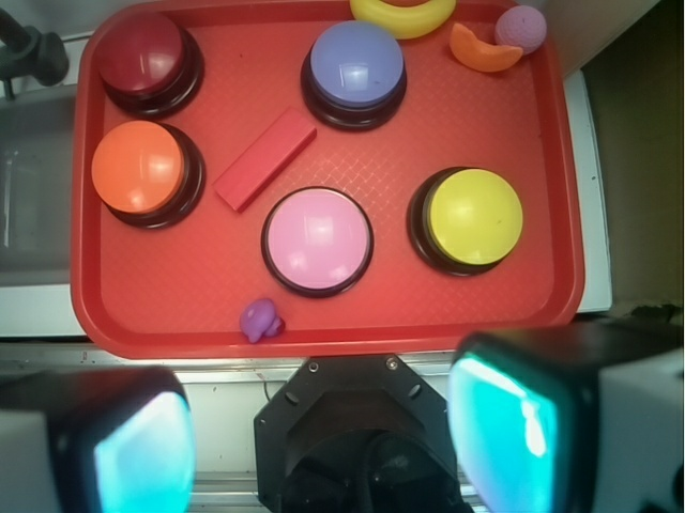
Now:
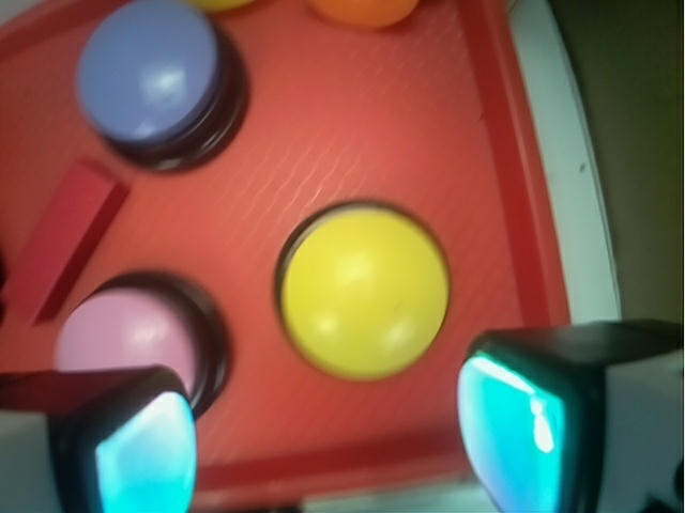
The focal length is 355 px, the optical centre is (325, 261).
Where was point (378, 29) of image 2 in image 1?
[485, 72]
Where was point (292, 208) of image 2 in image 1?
[423, 168]
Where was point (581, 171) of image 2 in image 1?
[593, 179]
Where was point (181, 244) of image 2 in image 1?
[348, 176]
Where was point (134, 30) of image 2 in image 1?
[354, 36]
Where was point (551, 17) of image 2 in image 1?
[584, 86]
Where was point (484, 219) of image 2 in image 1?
[536, 196]
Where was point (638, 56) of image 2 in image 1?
[635, 114]
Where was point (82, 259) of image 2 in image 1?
[277, 173]
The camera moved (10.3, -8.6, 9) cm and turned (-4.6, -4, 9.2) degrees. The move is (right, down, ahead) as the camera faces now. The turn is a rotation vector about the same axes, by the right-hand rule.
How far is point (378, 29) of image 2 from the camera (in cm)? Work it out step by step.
In image 1: (485, 72)
Lens distortion: too large to triangulate
Depth by eye ~ 18.7 cm
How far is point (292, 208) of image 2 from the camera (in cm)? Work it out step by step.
In image 1: (423, 168)
Lens distortion: small
With the camera's turn undone = (423, 168) rotated by (4.6, 4, -9.2) degrees = (434, 117)
Disparity in x = 434 - 292 = 142 px
Pixels from centre = 434 - 325 = 109 px
Depth = (focal length * move right - pixels from centre * move ahead) / disparity = (355 * 10.3 - 109 * 9) / 142 = (3656.5 - 981) / 142 = 2675.5 / 142 = 18.8 cm
